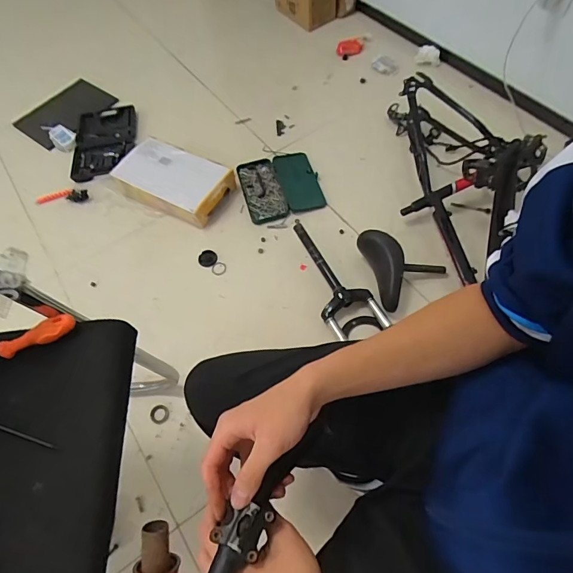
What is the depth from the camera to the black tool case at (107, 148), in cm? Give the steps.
Edges: (132, 105), (72, 180)
Physical span across the view ≈ 33.6 cm
Span in pixels = sqrt((132 - 72)^2 + (180 - 105)^2) = 96 px
Focal length ≈ 400 px
Distance = focal length * physical span / span in pixels = 400 * 33.6 / 96 = 140.0 cm
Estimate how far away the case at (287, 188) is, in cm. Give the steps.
Edges: (243, 195), (317, 174)
Physical span across the view ≈ 24.9 cm
Span in pixels = sqrt((317 - 243)^2 + (195 - 174)^2) = 77 px
Distance = focal length * physical span / span in pixels = 400 * 24.9 / 77 = 129.4 cm
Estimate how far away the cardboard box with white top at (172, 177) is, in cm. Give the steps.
Edges: (121, 160), (220, 202)
Physical span across the view ≈ 33.9 cm
Span in pixels = sqrt((220 - 121)^2 + (202 - 160)^2) = 108 px
Distance = focal length * physical span / span in pixels = 400 * 33.9 / 108 = 125.6 cm
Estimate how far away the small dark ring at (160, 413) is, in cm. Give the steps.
Edges: (160, 404), (159, 424)
Physical span across the view ≈ 4.9 cm
Span in pixels = sqrt((160 - 159)^2 + (424 - 404)^2) = 20 px
Distance = focal length * physical span / span in pixels = 400 * 4.9 / 20 = 98.0 cm
